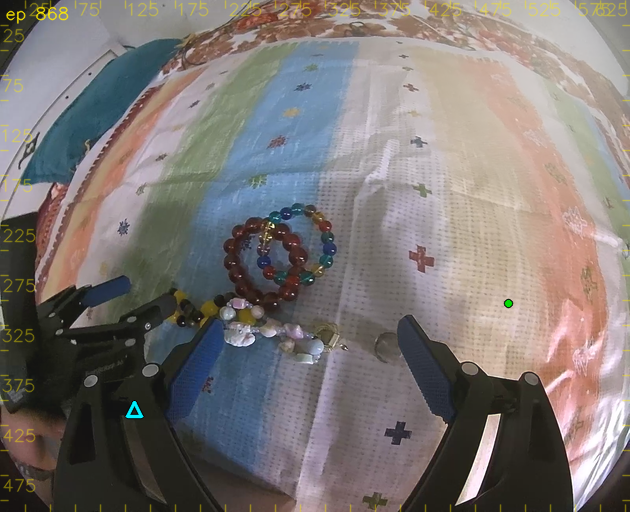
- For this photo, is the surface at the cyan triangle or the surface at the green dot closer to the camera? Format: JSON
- {"value": "surface at the cyan triangle"}
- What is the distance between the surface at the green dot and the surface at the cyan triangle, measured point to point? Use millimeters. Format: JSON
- {"value_mm": 211}
